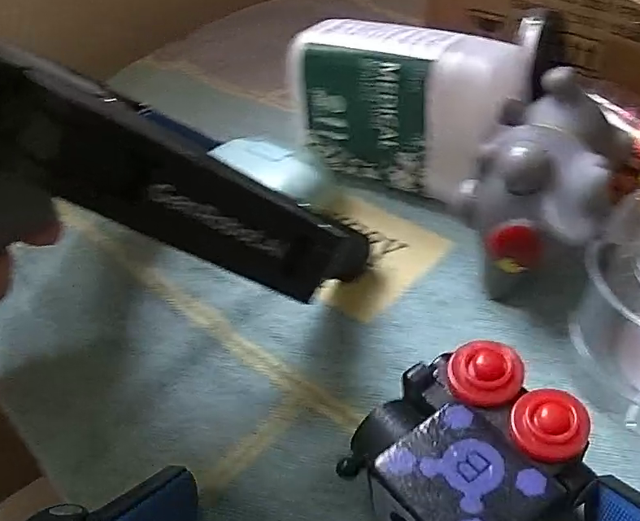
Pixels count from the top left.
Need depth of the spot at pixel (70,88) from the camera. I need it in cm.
11.4 cm
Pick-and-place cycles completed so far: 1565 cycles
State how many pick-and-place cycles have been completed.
1565 cycles
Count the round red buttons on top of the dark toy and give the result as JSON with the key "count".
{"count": 2}
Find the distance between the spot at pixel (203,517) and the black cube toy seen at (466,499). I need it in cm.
7.6 cm
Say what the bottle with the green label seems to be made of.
White plastic
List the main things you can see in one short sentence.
A long black object, a white bottle with a green label, a grey figurine, a clear container, a yellowish note and a dark toy lie on a patterned cloth.
